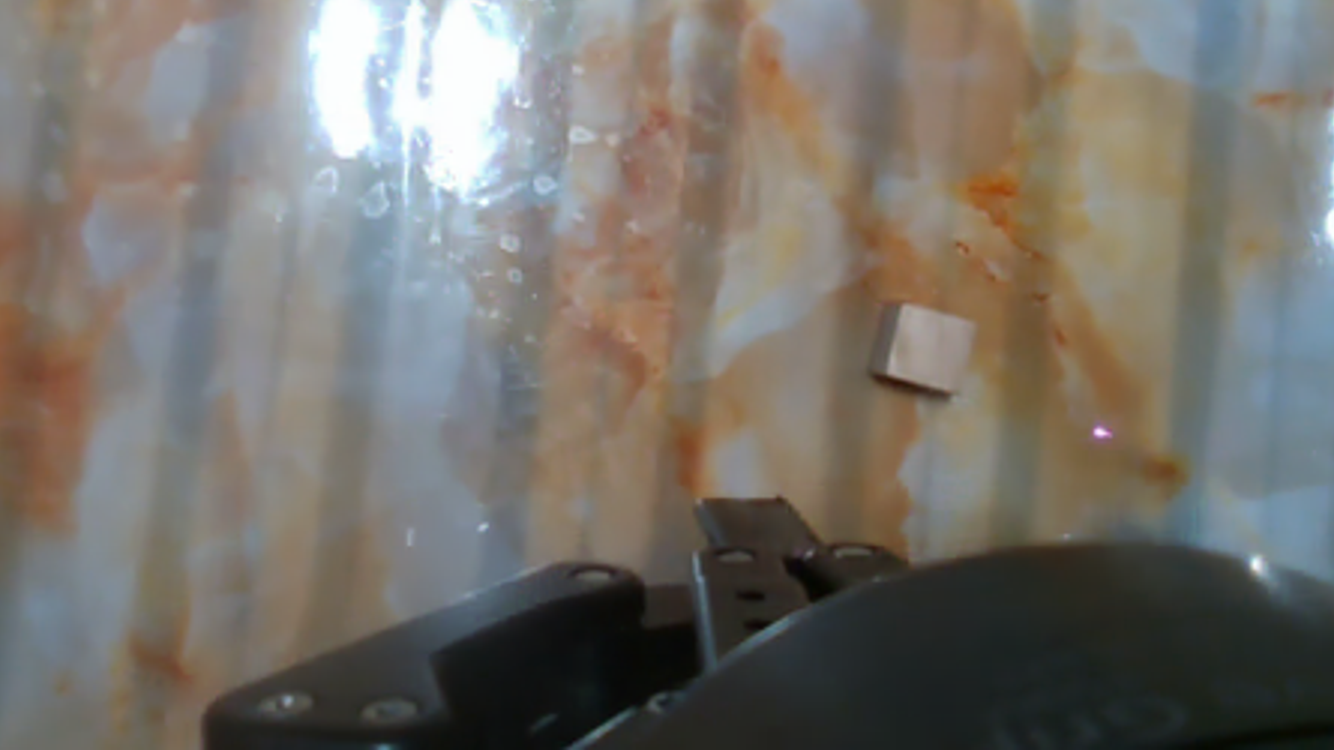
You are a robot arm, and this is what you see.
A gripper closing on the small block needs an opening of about 2.3 cm.
